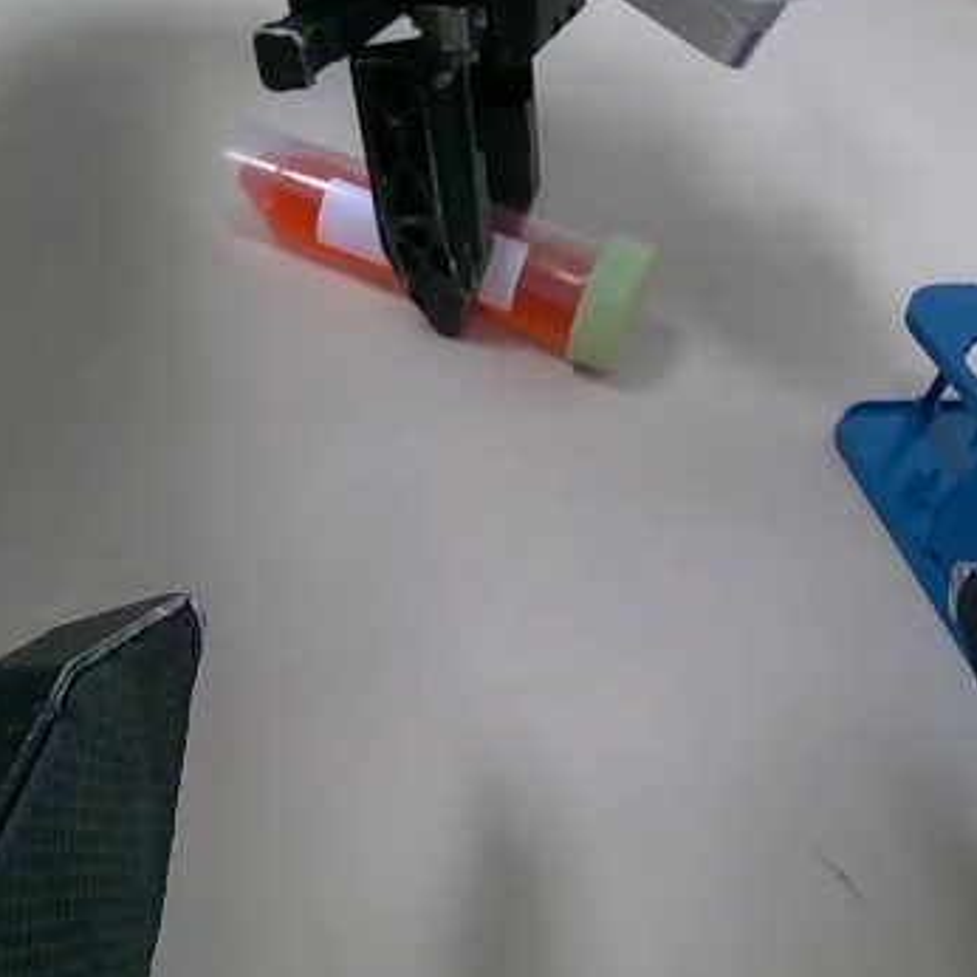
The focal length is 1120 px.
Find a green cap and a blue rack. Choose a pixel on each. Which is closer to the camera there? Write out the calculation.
Green cap: at (616, 278), depth ≈ 27.7 cm
Blue rack: at (975, 475), depth ≈ 24.7 cm
Compare the depths: 24.7 < 27.7
Closer to the camera: blue rack
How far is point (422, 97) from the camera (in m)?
0.25
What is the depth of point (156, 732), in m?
0.09
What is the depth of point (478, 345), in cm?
29.0
